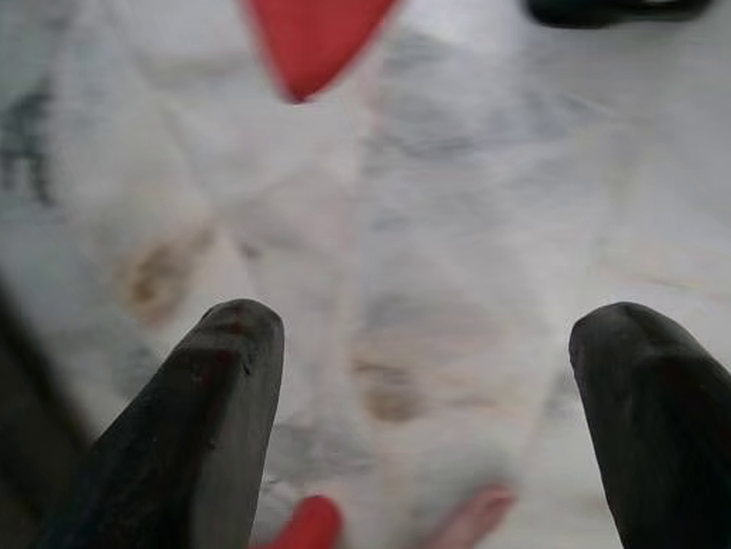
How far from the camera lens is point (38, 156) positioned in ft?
2.918

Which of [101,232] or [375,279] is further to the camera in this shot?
[101,232]

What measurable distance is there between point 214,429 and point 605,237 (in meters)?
0.632

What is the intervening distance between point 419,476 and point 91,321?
57.5cm

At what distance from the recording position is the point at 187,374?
0.073 meters

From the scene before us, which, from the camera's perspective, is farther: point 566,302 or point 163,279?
point 163,279

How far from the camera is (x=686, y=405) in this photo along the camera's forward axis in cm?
6.5

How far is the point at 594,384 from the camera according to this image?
9.2cm

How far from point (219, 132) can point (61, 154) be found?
0.903ft

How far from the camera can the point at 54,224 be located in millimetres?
912

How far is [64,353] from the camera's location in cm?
97.9

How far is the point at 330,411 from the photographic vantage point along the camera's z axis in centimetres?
83.8

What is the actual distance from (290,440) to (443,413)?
0.252m

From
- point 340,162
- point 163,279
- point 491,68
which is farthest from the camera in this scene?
point 163,279

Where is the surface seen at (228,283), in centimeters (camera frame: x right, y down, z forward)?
(-19.7, 1.3, 83.3)

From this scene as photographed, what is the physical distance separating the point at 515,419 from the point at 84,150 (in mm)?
723

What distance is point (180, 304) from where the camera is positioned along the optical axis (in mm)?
871

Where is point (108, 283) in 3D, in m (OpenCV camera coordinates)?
(-0.400, 0.015, 0.906)

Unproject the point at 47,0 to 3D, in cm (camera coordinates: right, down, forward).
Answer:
(-44.3, -38.1, 82.6)

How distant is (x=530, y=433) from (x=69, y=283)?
741 mm

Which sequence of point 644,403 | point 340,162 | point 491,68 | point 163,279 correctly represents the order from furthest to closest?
point 163,279 → point 340,162 → point 491,68 → point 644,403

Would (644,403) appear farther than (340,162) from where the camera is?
No

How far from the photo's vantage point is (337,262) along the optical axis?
76.0 cm
